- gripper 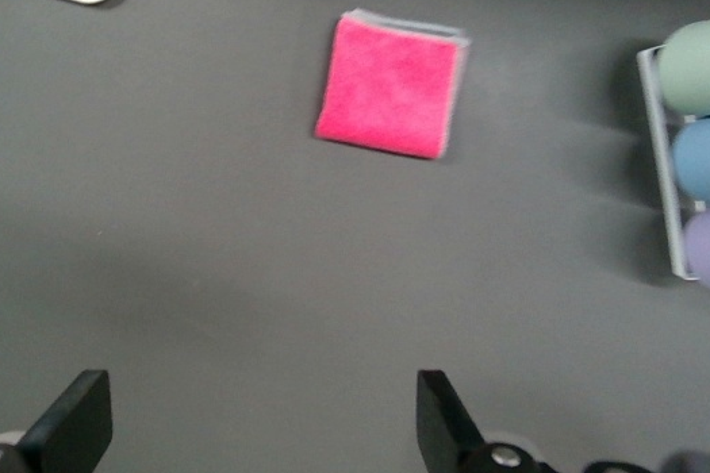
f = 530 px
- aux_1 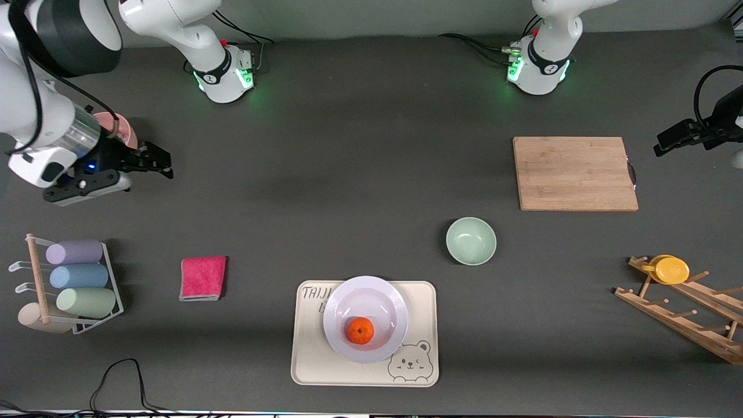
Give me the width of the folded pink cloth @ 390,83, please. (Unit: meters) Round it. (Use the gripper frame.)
0.12 metres.
